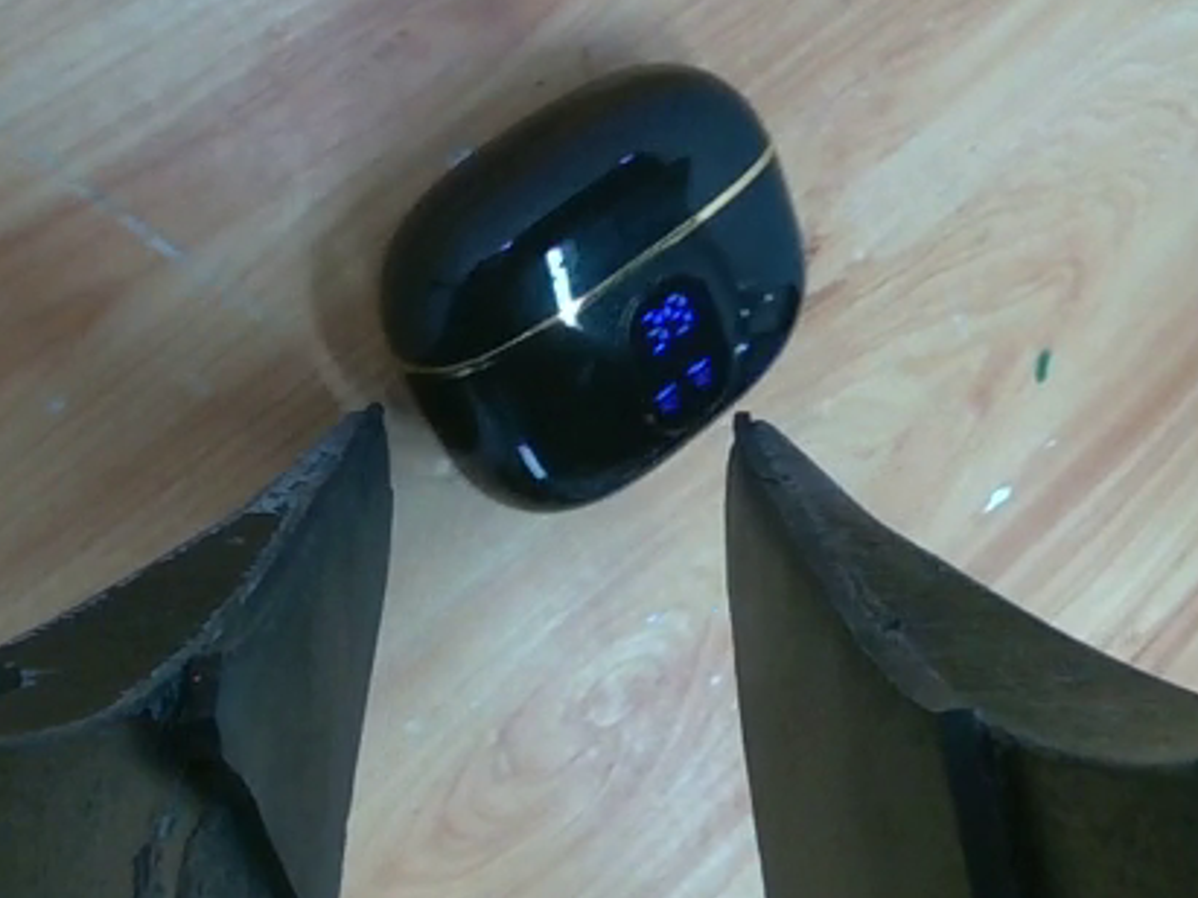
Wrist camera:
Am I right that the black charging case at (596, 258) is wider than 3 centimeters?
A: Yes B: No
A: Yes
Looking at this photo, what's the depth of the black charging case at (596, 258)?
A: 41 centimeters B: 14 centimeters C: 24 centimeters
B: 14 centimeters
